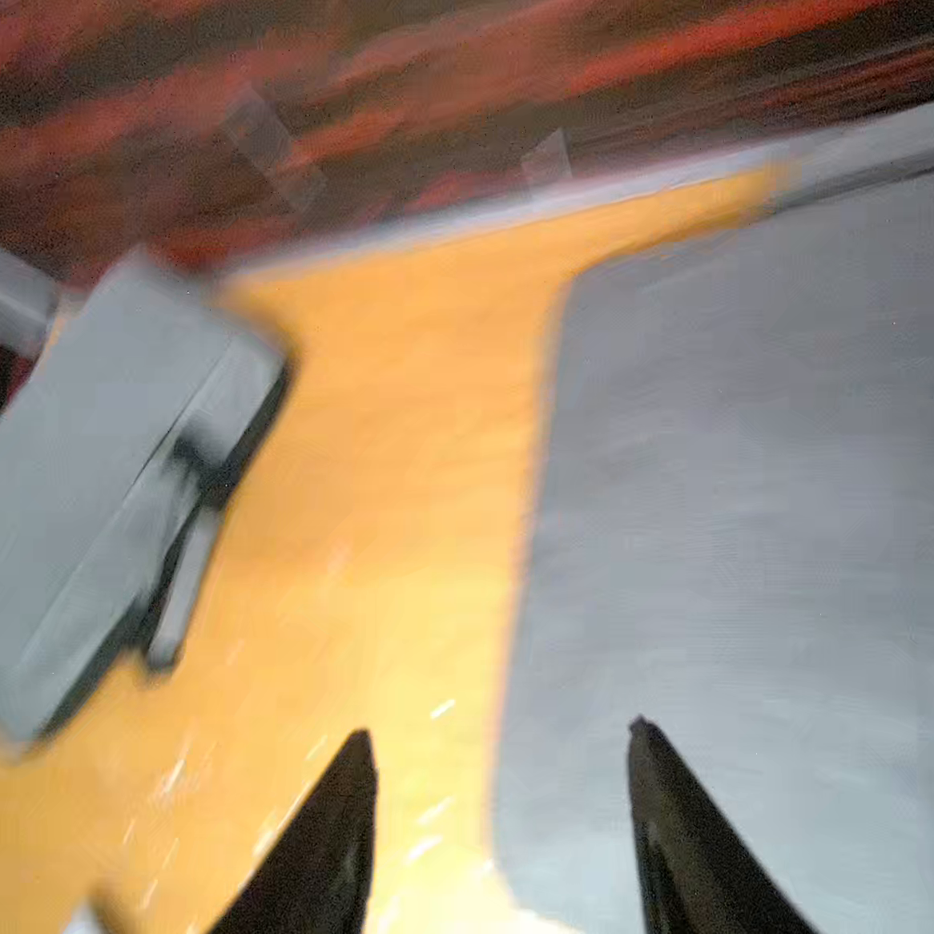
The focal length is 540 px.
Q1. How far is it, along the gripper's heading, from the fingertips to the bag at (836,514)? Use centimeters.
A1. 17.4

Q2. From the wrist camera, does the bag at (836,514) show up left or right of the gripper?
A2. right

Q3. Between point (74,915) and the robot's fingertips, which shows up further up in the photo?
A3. the robot's fingertips

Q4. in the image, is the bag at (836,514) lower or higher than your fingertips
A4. higher

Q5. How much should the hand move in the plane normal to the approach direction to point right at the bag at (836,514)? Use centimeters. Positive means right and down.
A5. (18.2, 6.3)

